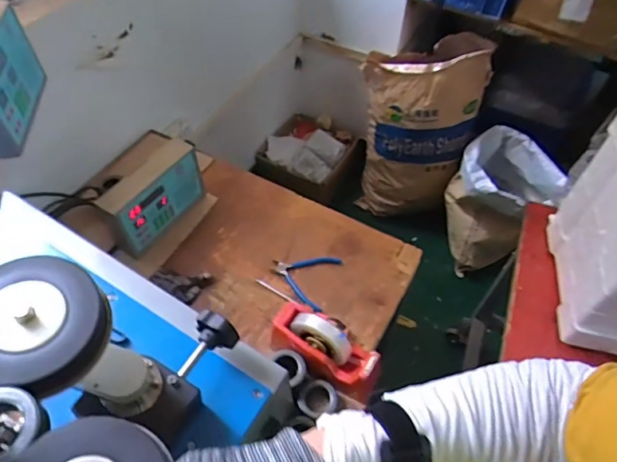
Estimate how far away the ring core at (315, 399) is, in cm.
83.2
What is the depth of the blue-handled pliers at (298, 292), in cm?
100.9
